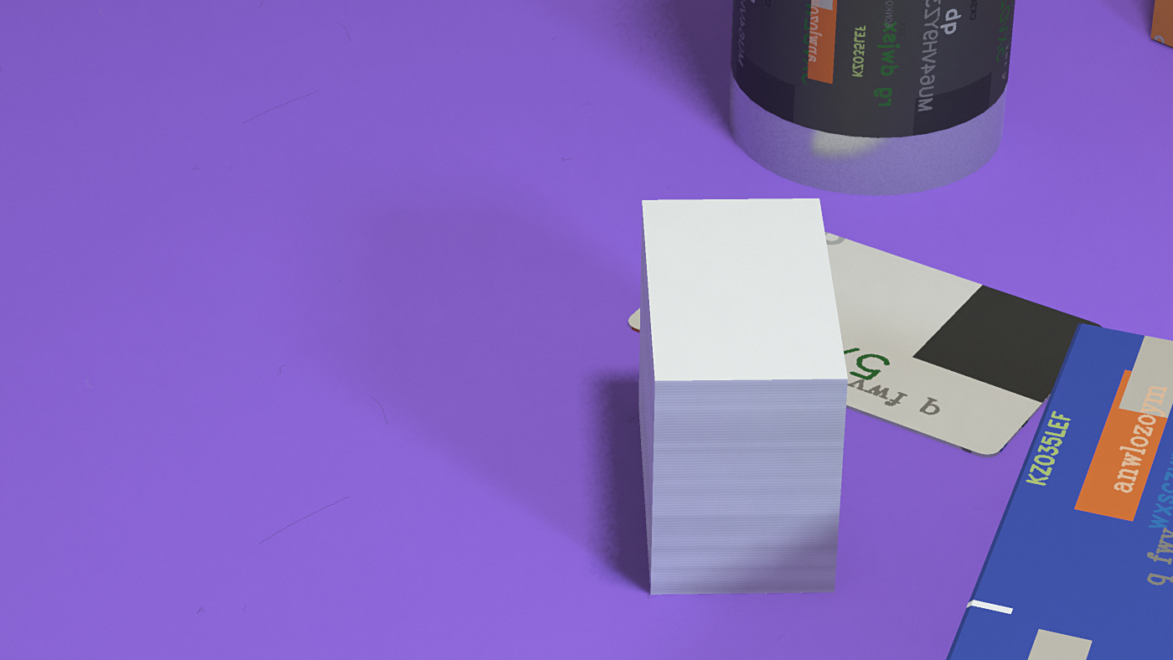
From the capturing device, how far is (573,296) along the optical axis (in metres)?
0.673

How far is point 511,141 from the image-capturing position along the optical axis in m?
0.725

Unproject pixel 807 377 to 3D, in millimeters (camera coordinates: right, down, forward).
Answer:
(39, 8, 565)

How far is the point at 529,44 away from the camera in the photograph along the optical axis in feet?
2.499

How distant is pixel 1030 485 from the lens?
1.821 feet

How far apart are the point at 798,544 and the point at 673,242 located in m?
0.062

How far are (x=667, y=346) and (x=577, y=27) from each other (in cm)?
21.1

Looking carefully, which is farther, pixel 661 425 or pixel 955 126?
pixel 955 126

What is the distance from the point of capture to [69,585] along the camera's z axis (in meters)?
0.593

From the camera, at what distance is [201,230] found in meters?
0.693

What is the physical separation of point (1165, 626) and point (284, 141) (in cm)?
27.5

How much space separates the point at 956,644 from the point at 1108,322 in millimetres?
163

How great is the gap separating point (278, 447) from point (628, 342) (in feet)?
0.258

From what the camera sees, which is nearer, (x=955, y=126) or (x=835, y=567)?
(x=835, y=567)

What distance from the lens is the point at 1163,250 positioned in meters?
0.688

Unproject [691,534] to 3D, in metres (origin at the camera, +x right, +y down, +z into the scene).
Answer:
(0.019, 0.038, 0.583)

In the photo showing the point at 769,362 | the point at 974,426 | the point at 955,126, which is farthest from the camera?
the point at 955,126

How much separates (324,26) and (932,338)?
0.622 feet

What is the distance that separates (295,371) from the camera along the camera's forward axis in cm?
65.0

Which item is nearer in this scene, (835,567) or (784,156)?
(835,567)

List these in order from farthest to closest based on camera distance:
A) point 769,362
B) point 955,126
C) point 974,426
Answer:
point 955,126
point 974,426
point 769,362

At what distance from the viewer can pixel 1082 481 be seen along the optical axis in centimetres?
55.6

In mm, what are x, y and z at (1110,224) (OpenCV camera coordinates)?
(115, -23, 697)
